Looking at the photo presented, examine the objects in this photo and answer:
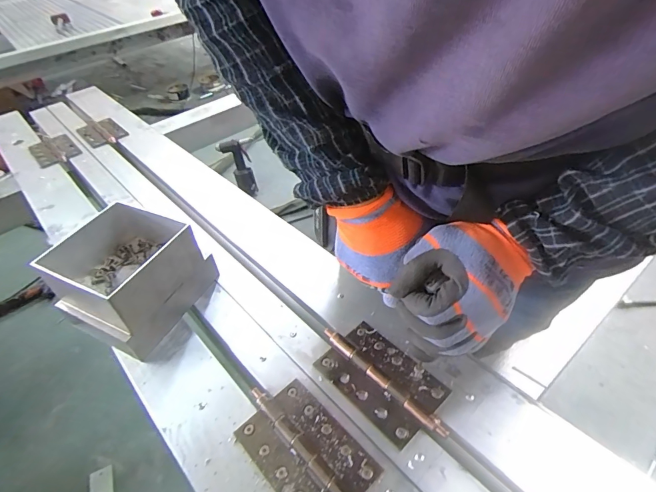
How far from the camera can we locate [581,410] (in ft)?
3.463

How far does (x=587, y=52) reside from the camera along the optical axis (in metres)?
0.163

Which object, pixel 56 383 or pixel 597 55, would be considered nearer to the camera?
pixel 597 55

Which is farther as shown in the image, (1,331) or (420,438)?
(1,331)

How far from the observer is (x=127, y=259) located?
0.612 metres

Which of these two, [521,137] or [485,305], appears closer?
[521,137]

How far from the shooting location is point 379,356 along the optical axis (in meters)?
0.515

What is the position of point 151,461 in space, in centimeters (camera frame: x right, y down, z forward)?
(-46.9, 57.4, 103.2)

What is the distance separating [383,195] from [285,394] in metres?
0.279

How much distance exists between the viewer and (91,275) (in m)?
0.584

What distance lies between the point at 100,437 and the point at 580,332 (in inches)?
47.27

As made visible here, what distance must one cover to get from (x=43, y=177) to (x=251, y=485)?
891 millimetres

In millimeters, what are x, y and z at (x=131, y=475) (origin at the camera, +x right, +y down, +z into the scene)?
(-510, 596, 1007)

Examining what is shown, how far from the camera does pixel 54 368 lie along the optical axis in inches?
49.65

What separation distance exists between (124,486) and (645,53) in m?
1.257

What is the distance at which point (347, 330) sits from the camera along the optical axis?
54.9cm

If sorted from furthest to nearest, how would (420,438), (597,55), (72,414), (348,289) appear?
(72,414) → (348,289) → (420,438) → (597,55)

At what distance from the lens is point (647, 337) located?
118.2 cm

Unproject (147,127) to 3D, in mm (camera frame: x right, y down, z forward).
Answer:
(-516, -340, 1112)

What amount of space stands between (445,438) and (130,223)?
1.790 ft

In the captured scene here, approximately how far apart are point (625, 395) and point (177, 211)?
130.5 centimetres

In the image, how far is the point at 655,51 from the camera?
0.508 feet

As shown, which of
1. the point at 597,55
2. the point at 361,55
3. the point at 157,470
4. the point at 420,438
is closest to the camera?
the point at 597,55
